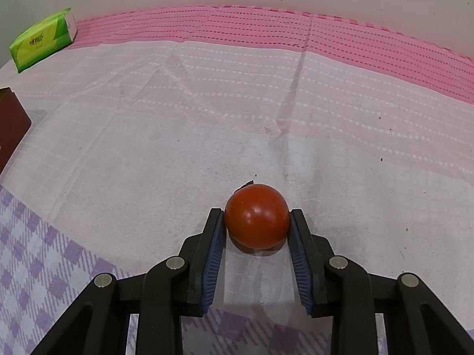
Lowering the maximum range of a depth filter until one of the red tomato at 255,214 or the green tissue pack is dropped, which goes first?
The green tissue pack
If you cropped inward from the left edge of this photo, which would be cut off first, the green tissue pack or the red tomato at 255,214?
The green tissue pack
If the red tomato at 255,214 were nudged slightly to the left from the camera's view, would the red tomato at 255,214 and the green tissue pack end up closer together or further apart?
Closer together
Someone ordered these by distance from the lens, farthest first: the red tomato at 255,214, then the green tissue pack. Is that correct or wrong?
Wrong
